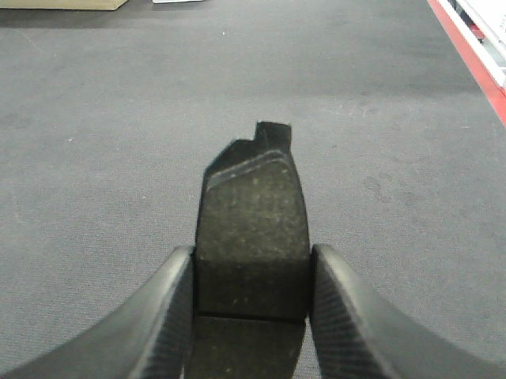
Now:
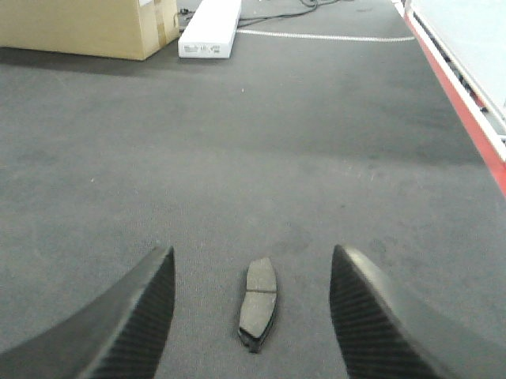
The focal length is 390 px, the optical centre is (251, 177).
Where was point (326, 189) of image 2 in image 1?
[317, 130]
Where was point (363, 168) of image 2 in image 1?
[354, 105]
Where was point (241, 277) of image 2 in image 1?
hidden
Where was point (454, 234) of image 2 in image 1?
[450, 165]
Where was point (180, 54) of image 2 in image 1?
[154, 1]
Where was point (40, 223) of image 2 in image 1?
[19, 188]
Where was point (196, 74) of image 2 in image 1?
[172, 20]
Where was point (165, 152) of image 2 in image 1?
[145, 105]
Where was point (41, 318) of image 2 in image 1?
[28, 283]
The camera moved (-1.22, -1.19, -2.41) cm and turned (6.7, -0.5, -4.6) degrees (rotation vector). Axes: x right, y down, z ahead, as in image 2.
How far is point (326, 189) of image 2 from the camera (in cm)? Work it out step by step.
Match in image 1: (317, 130)
Lens distortion: small
Corrected for the turn = (317, 130) rotated by (-6.7, 0.5, 4.6) degrees = (322, 181)
Shift in y = 181 - 189 = -8 px, too small to triangulate
Depth ~ 57.9 cm
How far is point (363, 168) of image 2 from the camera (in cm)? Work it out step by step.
Match in image 1: (354, 105)
Lens distortion: small
Corrected for the turn = (354, 105) rotated by (-6.7, 0.5, 4.6) degrees = (360, 160)
Shift in y = 160 - 168 = -8 px, too small to triangulate
Depth ~ 62.7 cm
